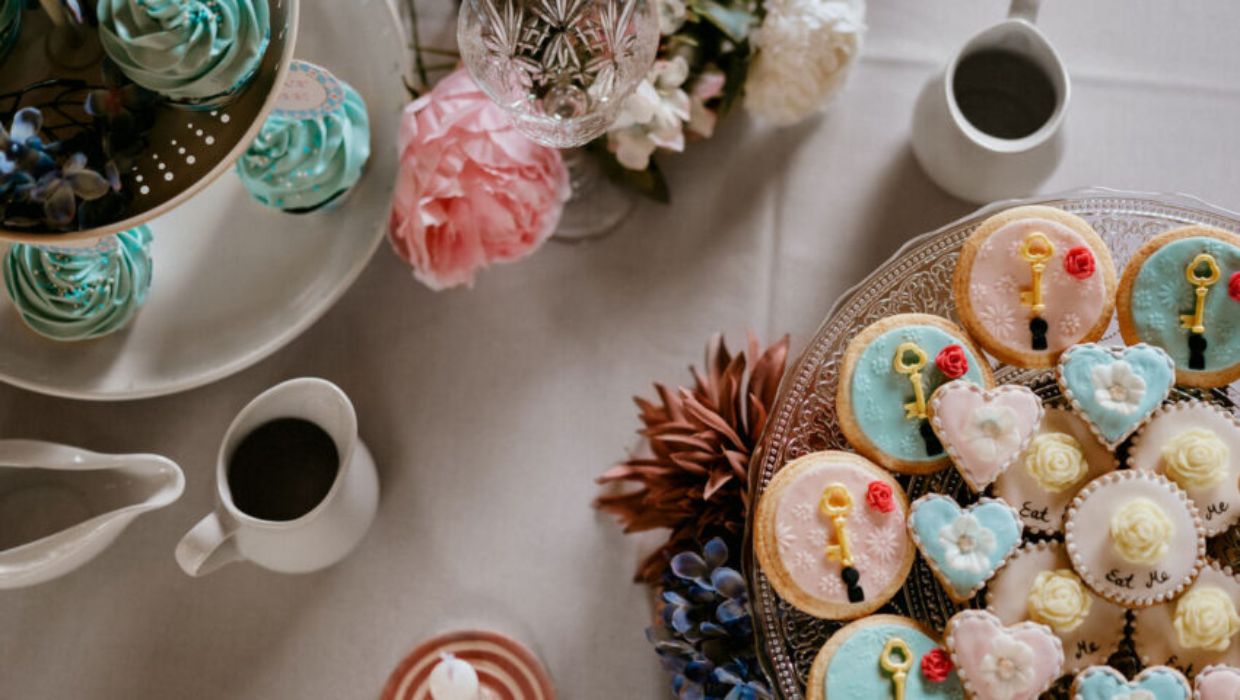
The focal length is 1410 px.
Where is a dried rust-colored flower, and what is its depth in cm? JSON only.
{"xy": [696, 451], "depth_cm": 60.8}
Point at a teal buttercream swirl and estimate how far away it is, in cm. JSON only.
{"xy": [308, 156], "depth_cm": 62.0}
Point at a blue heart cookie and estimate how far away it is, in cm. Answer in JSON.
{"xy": [1116, 387], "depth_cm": 55.6}
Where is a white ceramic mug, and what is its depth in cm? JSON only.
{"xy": [312, 525], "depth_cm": 61.0}
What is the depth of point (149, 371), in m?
0.636
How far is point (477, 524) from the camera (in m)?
0.678
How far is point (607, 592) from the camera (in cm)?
67.2
